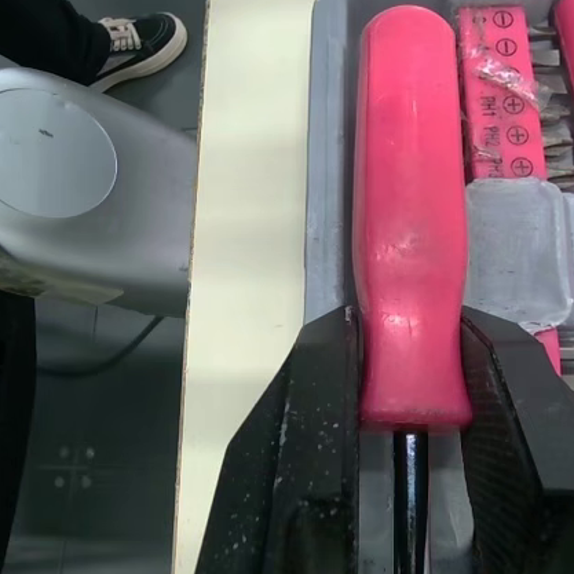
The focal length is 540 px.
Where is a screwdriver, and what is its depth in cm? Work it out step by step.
Pixel: (409, 204)
Edge pixels: (359, 307), (460, 304)
Size in the image = √((460 − 359)² + (307 − 304)²) = 101 px
Physical size ≈ 1.7 cm
Distance from the camera = focal length × physical size / size in the image = 540 × 1.7 / 101 = 9.1 cm
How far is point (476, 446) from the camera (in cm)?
8.0
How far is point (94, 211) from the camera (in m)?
0.22
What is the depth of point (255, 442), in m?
0.06
